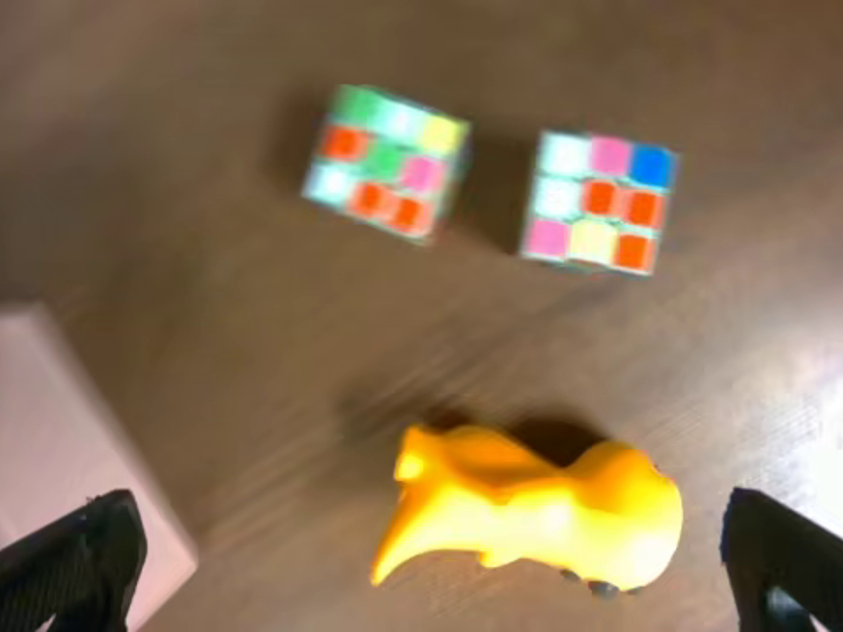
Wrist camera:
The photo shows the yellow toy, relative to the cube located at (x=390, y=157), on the right.
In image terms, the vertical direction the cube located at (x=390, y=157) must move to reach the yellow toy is down.
